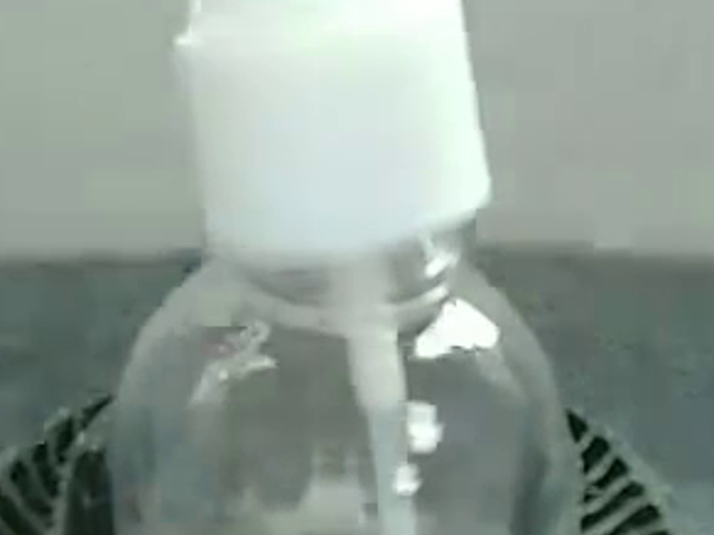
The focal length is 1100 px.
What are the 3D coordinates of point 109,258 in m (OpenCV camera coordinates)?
(-0.069, -0.002, 0.304)

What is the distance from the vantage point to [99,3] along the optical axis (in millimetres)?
270

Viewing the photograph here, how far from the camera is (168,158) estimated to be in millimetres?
299

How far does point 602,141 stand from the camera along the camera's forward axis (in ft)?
1.078

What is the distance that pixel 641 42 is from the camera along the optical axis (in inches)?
12.30

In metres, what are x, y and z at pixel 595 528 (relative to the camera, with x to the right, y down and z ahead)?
(0.021, 0.023, 0.103)

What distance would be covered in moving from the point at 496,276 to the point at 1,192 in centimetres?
14.3

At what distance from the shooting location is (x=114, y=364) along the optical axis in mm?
269

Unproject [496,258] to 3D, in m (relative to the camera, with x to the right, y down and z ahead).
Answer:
(0.042, -0.003, 0.335)

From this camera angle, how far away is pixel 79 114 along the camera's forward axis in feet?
0.938

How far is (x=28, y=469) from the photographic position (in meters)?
0.107

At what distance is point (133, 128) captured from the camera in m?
0.292

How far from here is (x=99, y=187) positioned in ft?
0.982
